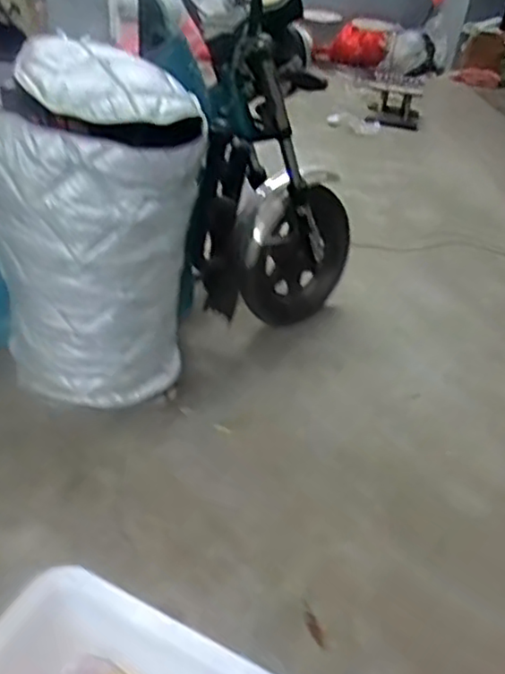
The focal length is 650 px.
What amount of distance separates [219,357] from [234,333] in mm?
91

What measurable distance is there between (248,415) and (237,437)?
0.065 meters

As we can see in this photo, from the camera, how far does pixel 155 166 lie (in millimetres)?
1117

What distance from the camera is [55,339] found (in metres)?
1.333

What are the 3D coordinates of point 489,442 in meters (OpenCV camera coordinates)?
(0.718, 0.321, 1.950)

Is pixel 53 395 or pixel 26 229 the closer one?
pixel 26 229

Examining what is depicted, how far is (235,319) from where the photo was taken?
82.48 inches

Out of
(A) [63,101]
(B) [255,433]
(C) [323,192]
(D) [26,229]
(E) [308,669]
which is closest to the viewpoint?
(A) [63,101]

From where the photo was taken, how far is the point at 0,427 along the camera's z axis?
5.467 feet

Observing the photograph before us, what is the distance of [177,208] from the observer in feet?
4.040

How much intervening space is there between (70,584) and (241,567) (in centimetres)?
97.2

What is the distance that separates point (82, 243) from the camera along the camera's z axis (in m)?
1.153

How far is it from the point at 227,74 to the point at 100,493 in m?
1.081

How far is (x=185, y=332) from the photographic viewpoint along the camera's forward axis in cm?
207.5

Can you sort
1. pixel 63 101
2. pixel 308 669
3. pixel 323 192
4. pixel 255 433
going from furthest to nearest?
pixel 323 192 > pixel 255 433 > pixel 308 669 > pixel 63 101

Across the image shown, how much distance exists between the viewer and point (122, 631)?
1.472 ft

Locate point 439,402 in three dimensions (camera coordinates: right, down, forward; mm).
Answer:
(565, 199, 1958)

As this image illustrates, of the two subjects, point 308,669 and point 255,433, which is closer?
point 308,669

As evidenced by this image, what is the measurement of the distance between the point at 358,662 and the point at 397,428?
0.815 metres

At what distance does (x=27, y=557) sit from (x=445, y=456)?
1205mm

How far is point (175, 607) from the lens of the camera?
131.5cm

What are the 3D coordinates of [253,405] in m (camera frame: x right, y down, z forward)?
(0.003, 0.189, 1.764)

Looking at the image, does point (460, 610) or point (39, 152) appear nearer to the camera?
point (39, 152)
